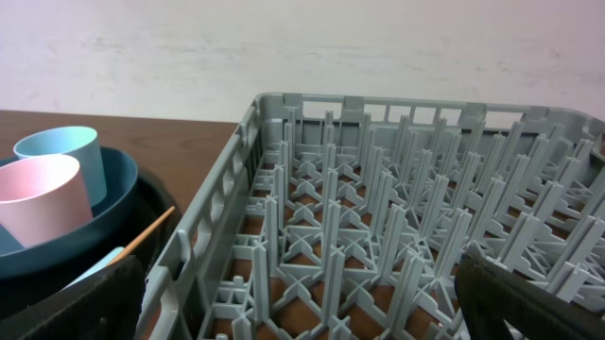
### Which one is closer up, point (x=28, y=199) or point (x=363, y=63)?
When point (x=28, y=199) and point (x=363, y=63) are compared by distance to the camera, the closer is point (x=28, y=199).

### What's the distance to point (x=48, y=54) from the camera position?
Seen from the camera, point (x=48, y=54) lies at a depth of 58.0 cm.

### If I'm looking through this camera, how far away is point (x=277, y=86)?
Measured from the camera, point (x=277, y=86) is 57.8 cm away.

